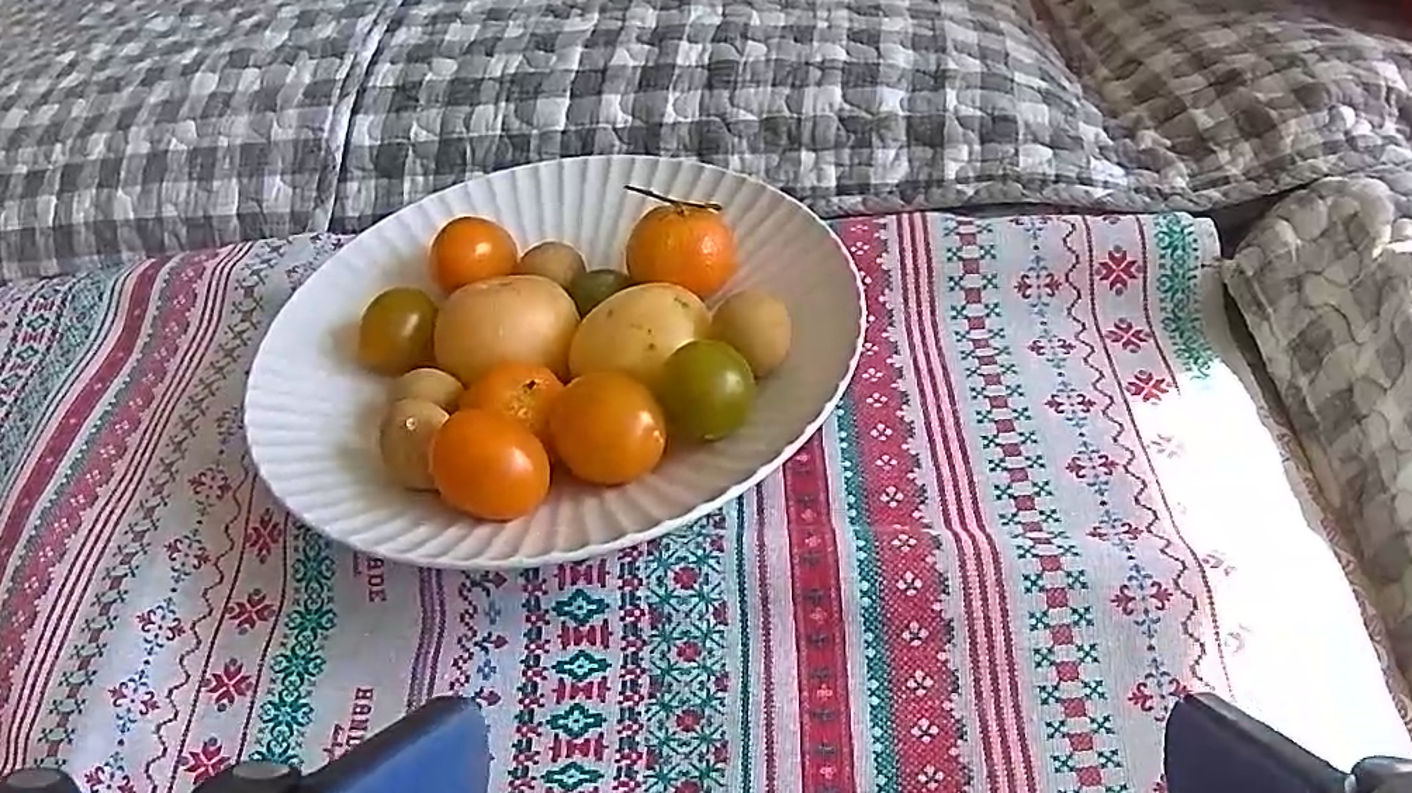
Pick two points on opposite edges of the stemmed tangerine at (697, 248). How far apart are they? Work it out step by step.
Actual size ≈ 3.8 cm
Endpoints: (631, 234), (738, 258)
Apparent size = √((738 - 631)² + (258 - 234)²) = 110 px
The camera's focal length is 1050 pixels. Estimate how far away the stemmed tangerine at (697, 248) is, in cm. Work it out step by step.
Depth = focal length · actual size / apparent size = 1050 · 3.8 / 110 = 36.3 cm
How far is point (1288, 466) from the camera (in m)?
0.333
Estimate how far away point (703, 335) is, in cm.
33.2
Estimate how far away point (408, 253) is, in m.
0.382
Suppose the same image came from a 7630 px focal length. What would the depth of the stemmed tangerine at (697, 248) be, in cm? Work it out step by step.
Depth = focal length · actual size / apparent size = 7630 · 3.8 / 110 = 263.6 cm
